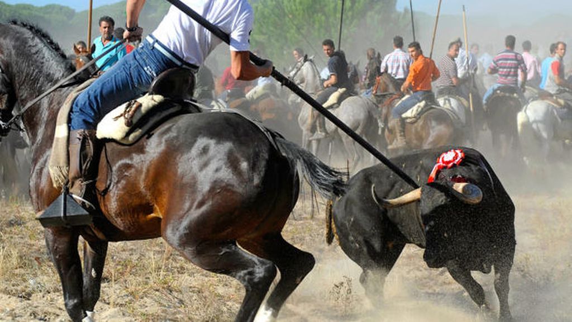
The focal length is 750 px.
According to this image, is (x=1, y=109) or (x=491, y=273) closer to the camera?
(x=1, y=109)

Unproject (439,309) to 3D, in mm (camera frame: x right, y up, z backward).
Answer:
(1407, -1356, -6867)

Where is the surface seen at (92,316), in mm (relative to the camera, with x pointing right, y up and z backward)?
(-1383, -1108, -5367)

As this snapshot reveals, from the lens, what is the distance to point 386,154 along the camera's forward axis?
50.4ft

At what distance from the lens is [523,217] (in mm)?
11367

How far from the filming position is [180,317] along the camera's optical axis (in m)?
6.12

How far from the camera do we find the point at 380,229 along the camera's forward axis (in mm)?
6418

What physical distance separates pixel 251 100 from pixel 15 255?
11.8m

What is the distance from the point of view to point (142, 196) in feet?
15.7

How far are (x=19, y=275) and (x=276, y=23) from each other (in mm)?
46389

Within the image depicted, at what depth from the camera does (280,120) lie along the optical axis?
736 inches

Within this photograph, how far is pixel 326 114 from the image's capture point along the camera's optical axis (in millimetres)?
5199

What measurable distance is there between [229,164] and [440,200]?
2.04 metres

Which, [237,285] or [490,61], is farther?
[490,61]

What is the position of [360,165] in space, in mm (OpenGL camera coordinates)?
(1586, -89, -15977)

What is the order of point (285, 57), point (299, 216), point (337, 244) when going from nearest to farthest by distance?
point (337, 244) < point (299, 216) < point (285, 57)

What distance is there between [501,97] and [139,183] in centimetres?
1328

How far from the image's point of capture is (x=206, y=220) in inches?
178

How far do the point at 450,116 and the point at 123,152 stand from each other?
976 cm

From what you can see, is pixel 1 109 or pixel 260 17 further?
pixel 260 17

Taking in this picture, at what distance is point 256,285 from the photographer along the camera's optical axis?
452cm

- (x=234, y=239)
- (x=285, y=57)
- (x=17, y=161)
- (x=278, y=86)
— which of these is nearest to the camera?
(x=234, y=239)

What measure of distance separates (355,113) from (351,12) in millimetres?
39757
